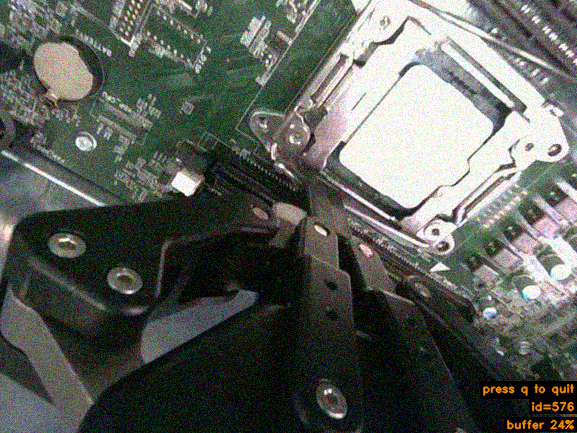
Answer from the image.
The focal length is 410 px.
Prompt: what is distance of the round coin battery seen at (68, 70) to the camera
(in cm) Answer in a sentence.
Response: I'd estimate 14.0 centimetres.

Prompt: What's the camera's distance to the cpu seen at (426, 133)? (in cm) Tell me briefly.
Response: Approximately 14.4 centimetres.

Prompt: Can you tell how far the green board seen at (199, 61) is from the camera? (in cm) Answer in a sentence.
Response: It's 14.3 centimetres away.

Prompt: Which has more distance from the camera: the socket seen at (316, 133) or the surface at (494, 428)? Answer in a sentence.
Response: The socket seen at (316, 133) is further.

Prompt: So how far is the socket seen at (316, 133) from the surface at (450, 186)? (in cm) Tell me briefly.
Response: Around 5.7 centimetres, point to point.

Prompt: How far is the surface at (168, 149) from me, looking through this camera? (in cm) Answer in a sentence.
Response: It's about 16.1 centimetres away.

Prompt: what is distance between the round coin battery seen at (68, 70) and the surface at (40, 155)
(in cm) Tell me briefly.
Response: ~4.4 centimetres

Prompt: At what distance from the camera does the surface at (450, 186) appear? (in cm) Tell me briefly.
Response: Estimated at 15.7 centimetres.

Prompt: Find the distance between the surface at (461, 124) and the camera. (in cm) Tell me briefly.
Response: Around 14.1 centimetres.

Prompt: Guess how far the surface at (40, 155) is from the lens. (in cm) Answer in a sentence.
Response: Its depth is about 16.5 centimetres.

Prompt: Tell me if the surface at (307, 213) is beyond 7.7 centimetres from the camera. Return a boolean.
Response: True

